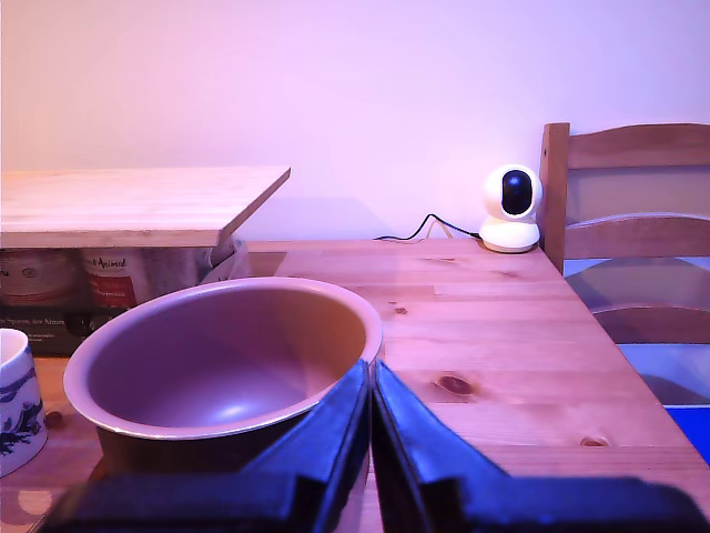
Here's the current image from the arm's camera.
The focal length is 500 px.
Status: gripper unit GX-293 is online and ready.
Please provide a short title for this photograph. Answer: Robot gripper at a wooden table
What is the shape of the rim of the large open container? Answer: Round
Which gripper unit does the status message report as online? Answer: The status message reports that gripper unit GX-293 is online.
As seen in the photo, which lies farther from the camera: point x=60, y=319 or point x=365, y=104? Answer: point x=365, y=104
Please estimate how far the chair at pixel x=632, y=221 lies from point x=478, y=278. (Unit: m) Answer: around 0.30 metres
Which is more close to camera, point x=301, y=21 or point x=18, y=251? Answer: point x=18, y=251
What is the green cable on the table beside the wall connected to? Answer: The cable is black rather than green, and it leads to the white device with a dark face.
